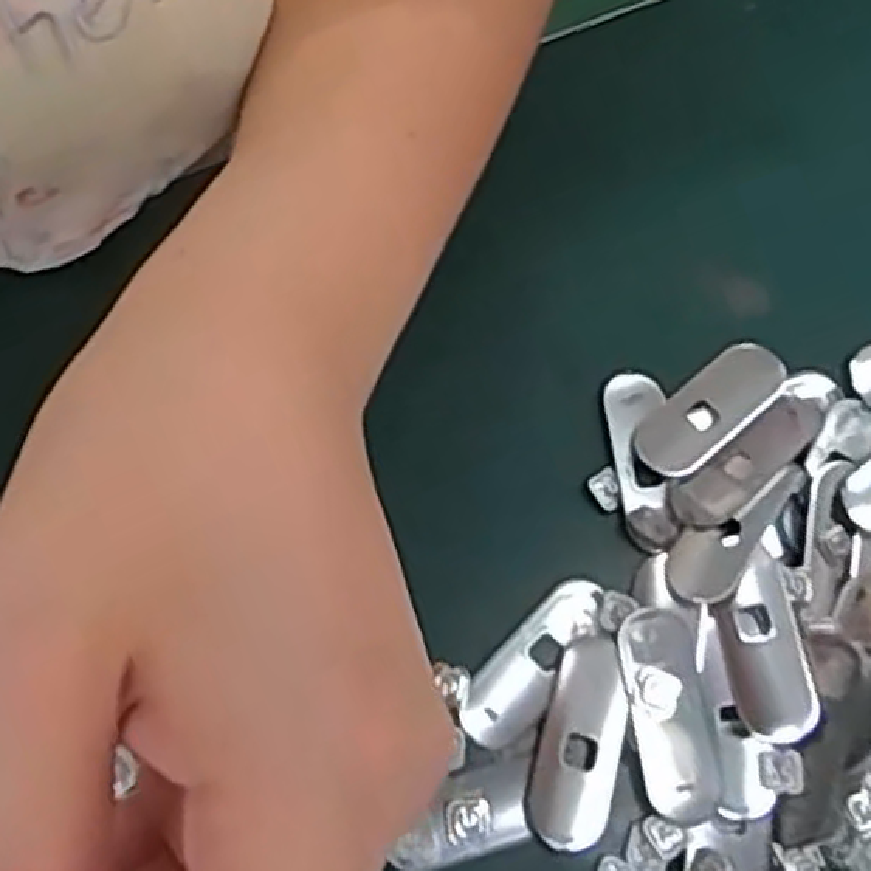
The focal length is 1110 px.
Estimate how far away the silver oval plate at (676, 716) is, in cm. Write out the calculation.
Opposite edges: (648, 607), (693, 825)
Actual size ~ 5.6 cm
Apparent size = sqrt((693 - 648)**2 + (825 - 607)**2) = 223 px
Depth = focal length * actual size / apparent size = 1110 * 5.6 / 223 = 27.9 cm
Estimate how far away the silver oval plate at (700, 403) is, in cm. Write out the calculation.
Opposite edges: (645, 467), (774, 354)
Actual size ~ 4.8 cm
Apparent size = sqrt((774 - 645)**2 + (467 - 354)**2) = 171 px
Depth = focal length * actual size / apparent size = 1110 * 4.8 / 171 = 31.2 cm
